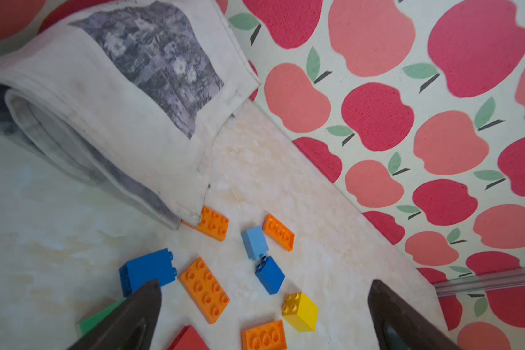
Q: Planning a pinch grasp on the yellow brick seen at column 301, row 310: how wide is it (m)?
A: ~0.053 meters
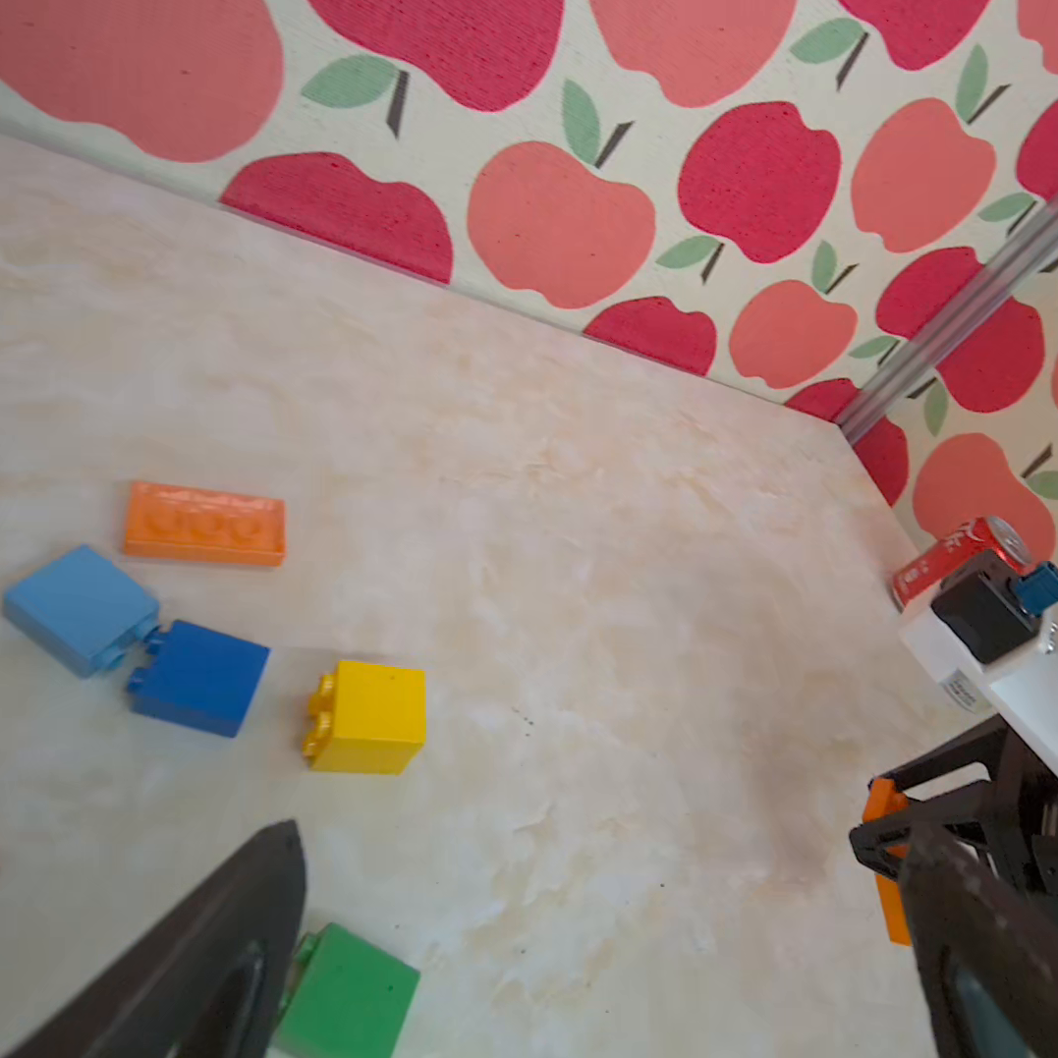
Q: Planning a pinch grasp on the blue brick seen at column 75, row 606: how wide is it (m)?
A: ~0.043 meters
